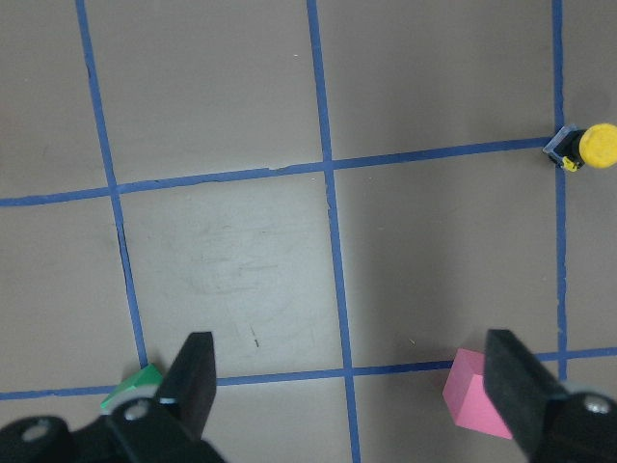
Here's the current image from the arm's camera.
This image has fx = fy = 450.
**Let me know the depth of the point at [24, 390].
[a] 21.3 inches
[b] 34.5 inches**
[a] 21.3 inches

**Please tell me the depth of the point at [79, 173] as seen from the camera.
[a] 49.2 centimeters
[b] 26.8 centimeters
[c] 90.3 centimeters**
[a] 49.2 centimeters

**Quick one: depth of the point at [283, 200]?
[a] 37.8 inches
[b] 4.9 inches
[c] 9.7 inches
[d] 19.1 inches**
[d] 19.1 inches

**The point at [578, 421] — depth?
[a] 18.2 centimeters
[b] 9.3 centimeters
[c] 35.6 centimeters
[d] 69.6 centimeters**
[b] 9.3 centimeters

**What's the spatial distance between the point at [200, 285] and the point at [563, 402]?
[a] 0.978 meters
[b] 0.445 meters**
[b] 0.445 meters

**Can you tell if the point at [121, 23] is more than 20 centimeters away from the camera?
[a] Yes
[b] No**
[a] Yes

